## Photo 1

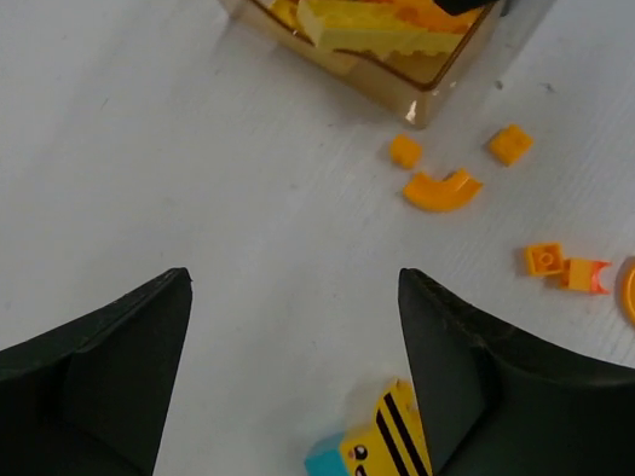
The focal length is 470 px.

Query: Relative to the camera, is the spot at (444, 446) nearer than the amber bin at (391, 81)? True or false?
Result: True.
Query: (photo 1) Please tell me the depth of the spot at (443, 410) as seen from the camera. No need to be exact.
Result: 0.11 metres.
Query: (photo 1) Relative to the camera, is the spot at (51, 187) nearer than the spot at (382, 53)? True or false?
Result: False.
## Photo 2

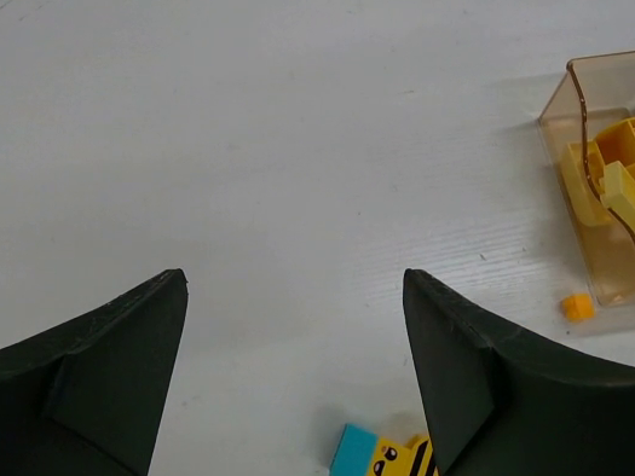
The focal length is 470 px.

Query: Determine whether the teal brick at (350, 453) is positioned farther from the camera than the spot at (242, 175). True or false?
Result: False.
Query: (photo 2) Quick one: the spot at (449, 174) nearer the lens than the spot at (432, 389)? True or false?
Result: False.
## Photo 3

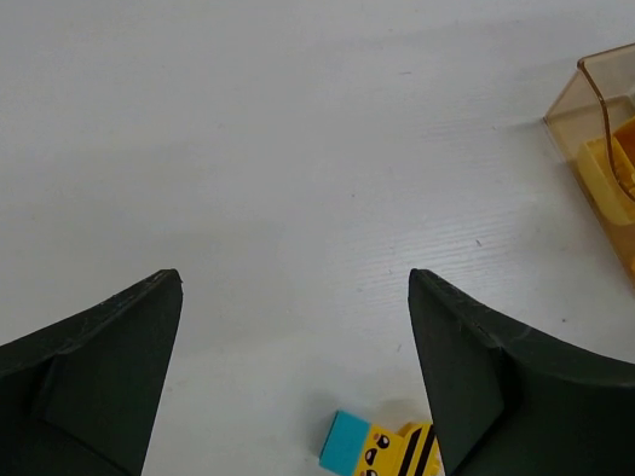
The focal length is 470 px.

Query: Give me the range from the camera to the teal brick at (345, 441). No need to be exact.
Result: 0.26 metres.
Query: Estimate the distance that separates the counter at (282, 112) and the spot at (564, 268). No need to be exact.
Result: 0.23 metres.
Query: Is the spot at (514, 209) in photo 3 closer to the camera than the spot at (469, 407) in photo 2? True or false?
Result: False.
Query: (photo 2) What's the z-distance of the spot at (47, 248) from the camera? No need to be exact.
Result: 0.36 metres.
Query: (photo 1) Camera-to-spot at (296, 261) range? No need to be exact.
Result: 0.28 metres.
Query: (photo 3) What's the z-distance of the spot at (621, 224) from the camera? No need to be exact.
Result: 0.31 metres.
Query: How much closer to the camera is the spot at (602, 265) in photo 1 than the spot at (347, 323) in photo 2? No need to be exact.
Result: 0.09 metres.
